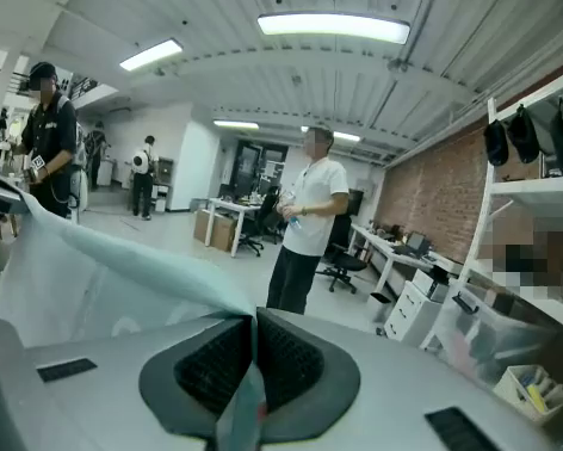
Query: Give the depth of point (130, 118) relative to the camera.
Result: 377 centimetres.
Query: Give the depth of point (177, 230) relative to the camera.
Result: 286 centimetres.
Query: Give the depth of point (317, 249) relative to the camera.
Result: 116 centimetres.
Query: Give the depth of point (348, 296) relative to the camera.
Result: 225 centimetres.
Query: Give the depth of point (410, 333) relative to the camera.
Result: 126 centimetres.
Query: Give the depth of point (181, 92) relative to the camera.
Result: 304 centimetres.
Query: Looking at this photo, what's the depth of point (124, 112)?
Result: 378 centimetres.
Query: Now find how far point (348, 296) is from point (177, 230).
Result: 290 centimetres.
